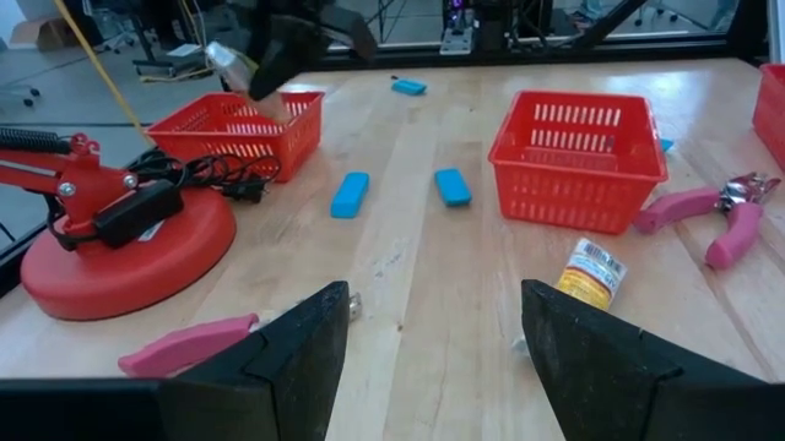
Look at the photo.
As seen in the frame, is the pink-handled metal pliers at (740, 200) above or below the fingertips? above
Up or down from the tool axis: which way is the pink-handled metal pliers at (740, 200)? down
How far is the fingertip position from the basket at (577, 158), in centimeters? 33.0
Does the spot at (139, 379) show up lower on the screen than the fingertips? yes
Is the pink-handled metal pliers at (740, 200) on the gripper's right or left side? right
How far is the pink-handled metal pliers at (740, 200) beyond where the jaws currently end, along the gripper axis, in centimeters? 18.5
